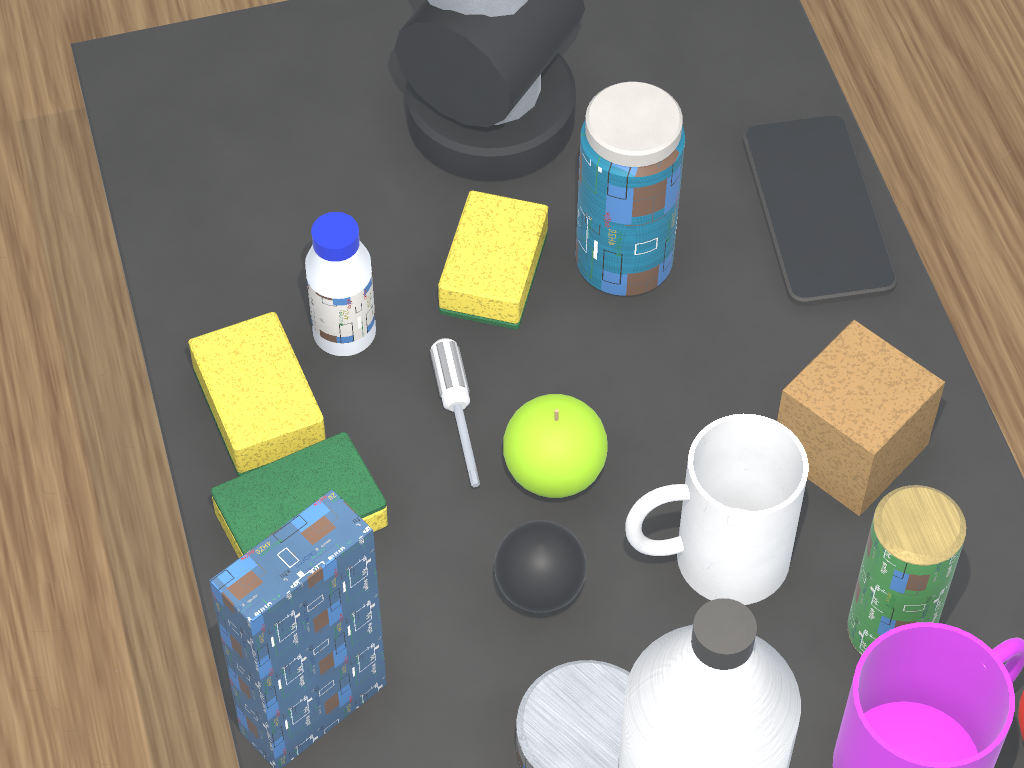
[INFO] range the mug located at (724, 535) to the sponge located at (256, 392) (metres): 0.32
[INFO] more distant: the point at (152, 456) or the mug located at (724, 535): point at (152, 456)
[INFO] the point at (320, 331) ↔ the ball located at (540, 566) distance (metres): 0.25
[INFO] estimated depth of the ball located at (540, 566) (metres): 1.44
[INFO] estimated 3D distance, the point at (152, 456) to the point at (954, 272) (metres): 0.84
[INFO] the point at (954, 272) to the point at (858, 209) depth separation (metres): 0.83
